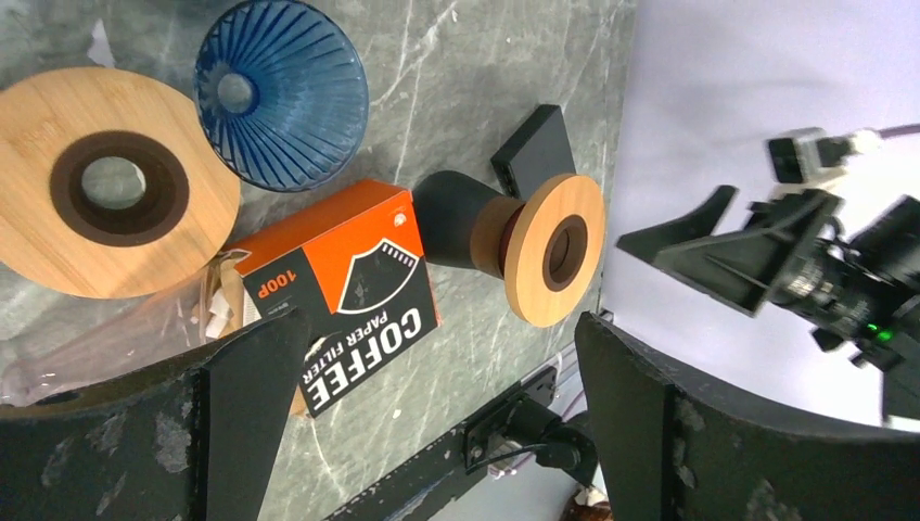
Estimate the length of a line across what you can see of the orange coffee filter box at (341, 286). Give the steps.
True size ≈ 13.7 cm
Opposite edges: (303, 210), (381, 366)
Size in pixels = √((381 - 303)² + (366 - 210)²) = 174 px
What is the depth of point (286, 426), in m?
0.396
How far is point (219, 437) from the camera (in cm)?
9.6
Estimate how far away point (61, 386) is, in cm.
26.9
